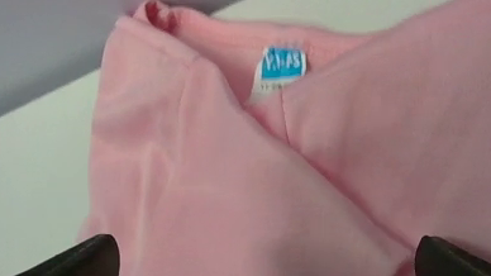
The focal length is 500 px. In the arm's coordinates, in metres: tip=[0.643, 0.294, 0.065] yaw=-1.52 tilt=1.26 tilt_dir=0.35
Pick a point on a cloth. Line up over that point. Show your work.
Cloth: pixel (371, 152)
Going straight down, the gripper lands at: (315, 252)
Offset right in the image ≈ 0.022 m
Offset up in the image ≈ 0.032 m
Image right, in the arm's axes = (cos(yaw), sin(yaw)) = (cos(-1.52), sin(-1.52)) = (0.051, -0.999)
Image up, in the arm's axes = (-sin(yaw), cos(yaw)) = (0.999, 0.051)
Move = offset right × image right + offset up × image up = 0.022 × (0.051, -0.999) + 0.032 × (0.999, 0.051) = (0.033, -0.020) m
New position = tip + move = (0.643, 0.294) + (0.033, -0.020) = (0.676, 0.274) m
Distance to move = √(0.033² + (-0.020)²) = 0.039 m
Lined up already (within 0.02 m)? 0.039 ≥ 0.02, so no
